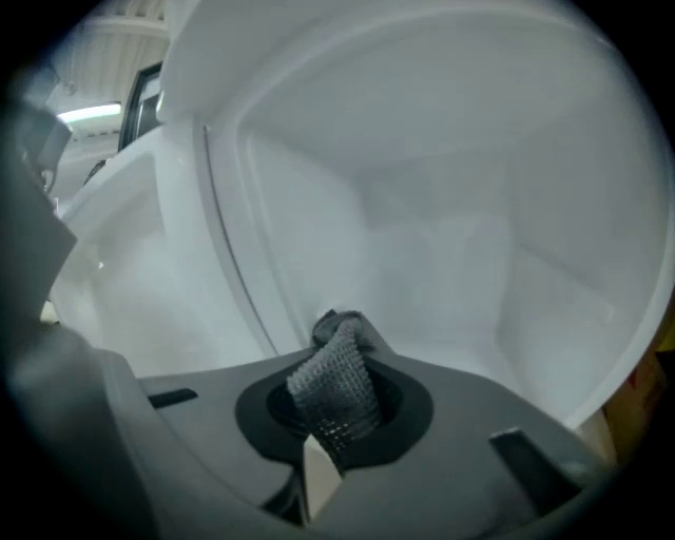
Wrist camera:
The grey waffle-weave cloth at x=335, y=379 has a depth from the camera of seven centimetres.
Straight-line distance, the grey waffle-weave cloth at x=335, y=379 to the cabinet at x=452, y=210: twenty centimetres.
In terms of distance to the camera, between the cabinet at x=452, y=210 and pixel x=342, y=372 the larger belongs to the cabinet at x=452, y=210.
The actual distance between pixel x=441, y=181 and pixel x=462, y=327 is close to twenty centimetres.
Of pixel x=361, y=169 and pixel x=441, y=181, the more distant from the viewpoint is pixel x=361, y=169.
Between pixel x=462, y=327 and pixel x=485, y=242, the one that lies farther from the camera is pixel x=462, y=327.
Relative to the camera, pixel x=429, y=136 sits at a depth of fourteen centimetres.
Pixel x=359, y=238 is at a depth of twenty-one centimetres.
